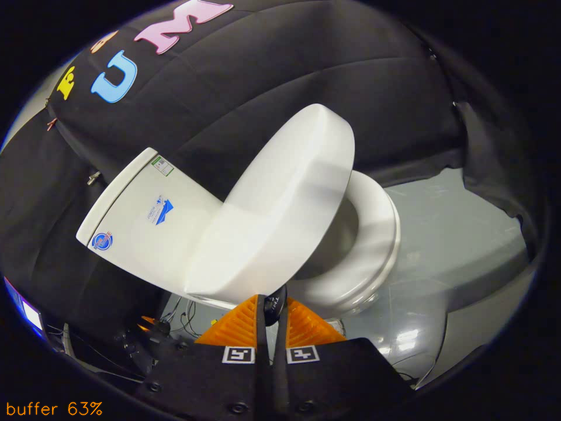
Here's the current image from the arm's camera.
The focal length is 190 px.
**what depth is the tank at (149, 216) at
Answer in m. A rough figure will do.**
0.38 m

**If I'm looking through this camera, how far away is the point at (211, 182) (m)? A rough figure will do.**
0.86 m

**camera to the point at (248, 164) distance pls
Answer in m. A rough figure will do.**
0.74 m

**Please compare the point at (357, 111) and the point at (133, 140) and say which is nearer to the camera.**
the point at (357, 111)

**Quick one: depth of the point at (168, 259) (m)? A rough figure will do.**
0.38 m

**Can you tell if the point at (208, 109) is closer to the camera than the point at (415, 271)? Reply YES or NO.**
NO

